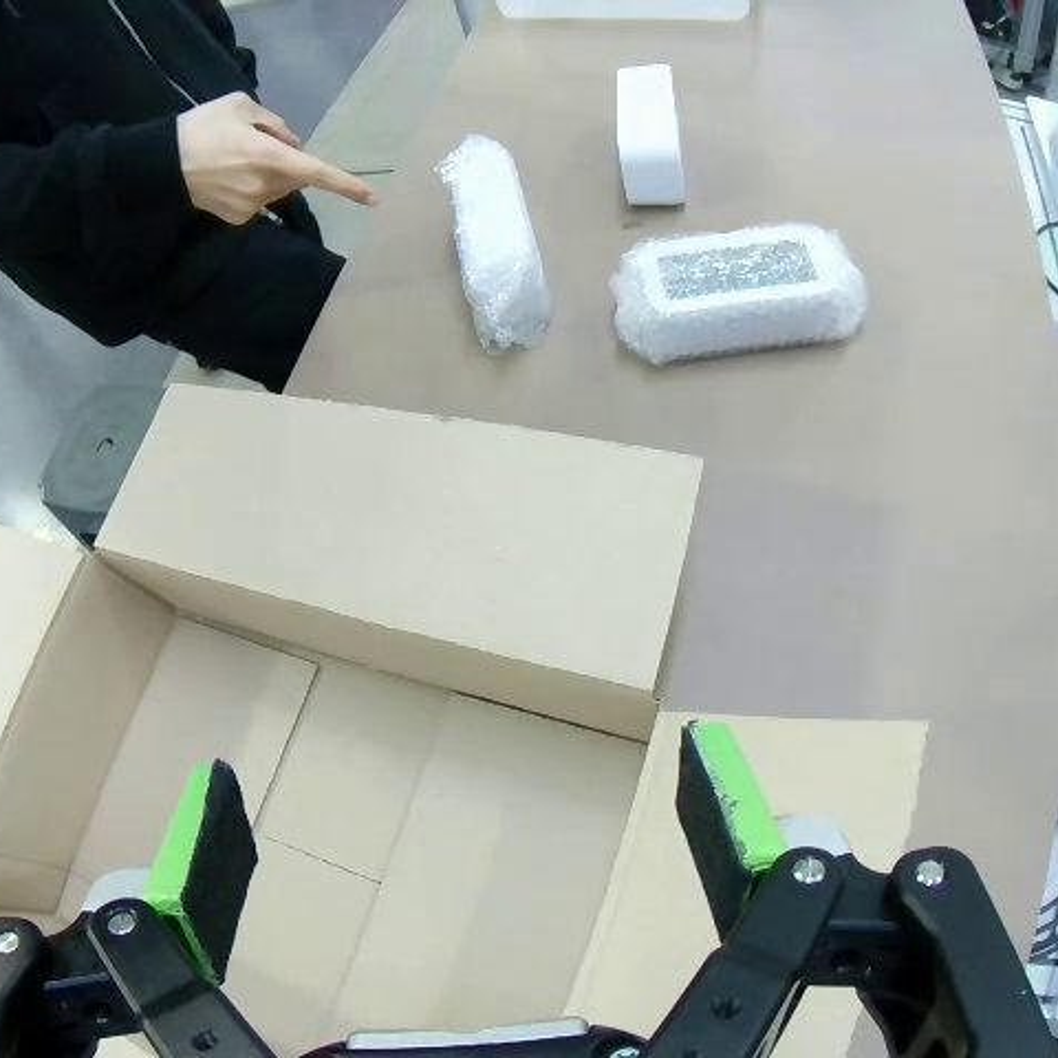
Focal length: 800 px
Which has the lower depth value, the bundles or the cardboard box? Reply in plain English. The bundles and the cardboard box differ in depth, and the closer of them is the cardboard box.
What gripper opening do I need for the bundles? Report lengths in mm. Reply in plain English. The width of the bundles is 55 millimetres.
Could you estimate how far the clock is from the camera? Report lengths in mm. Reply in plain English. The clock has a depth from the camera of 546 millimetres.
